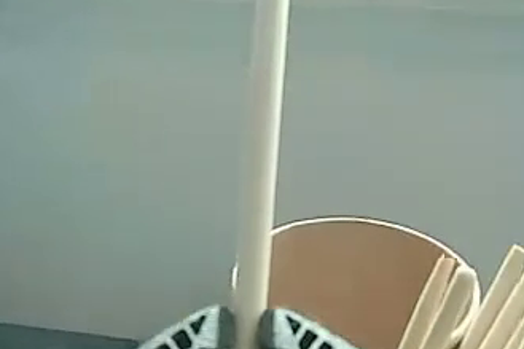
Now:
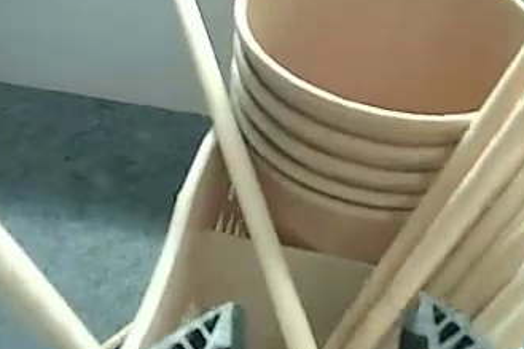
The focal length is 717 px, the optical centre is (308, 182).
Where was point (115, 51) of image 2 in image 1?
[142, 296]
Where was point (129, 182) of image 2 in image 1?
out of view
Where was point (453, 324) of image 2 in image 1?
on the gripper
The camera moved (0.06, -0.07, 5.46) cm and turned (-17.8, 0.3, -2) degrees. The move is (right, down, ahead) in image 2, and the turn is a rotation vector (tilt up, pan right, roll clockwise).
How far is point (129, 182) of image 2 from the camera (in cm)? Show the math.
Match in image 1: out of view, so can't triangulate
Estimated depth ≈ 41.5 cm
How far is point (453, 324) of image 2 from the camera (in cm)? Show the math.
Match in image 1: it moves with the camera, so can't triangulate
Estimated depth ≈ 11.9 cm
